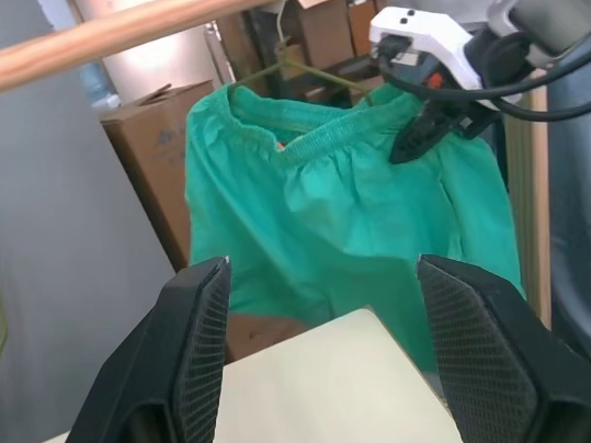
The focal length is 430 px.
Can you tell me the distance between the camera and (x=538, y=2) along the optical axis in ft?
0.89

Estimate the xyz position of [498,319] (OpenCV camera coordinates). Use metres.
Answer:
(0.033, 0.016, 0.070)

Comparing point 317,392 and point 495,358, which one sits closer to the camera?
point 495,358

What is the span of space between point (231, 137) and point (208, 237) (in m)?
0.11

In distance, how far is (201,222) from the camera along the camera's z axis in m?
0.45

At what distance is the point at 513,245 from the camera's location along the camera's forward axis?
380 millimetres

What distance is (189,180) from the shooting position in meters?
0.43

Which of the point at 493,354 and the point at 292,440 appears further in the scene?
the point at 292,440

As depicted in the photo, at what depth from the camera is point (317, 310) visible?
50.5 cm

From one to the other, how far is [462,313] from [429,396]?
26.8 centimetres

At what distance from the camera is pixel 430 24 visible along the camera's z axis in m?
0.30

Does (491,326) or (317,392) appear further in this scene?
(317,392)

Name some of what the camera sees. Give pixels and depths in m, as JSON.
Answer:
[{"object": "wooden rail", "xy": [137, 15], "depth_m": 0.350}]

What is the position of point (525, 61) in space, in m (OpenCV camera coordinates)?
(0.153, -0.106, 0.291)

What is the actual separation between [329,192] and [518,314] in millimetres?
316

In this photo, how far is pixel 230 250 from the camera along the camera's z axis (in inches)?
18.67

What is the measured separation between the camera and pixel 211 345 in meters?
0.08

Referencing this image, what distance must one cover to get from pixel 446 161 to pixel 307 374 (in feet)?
0.71
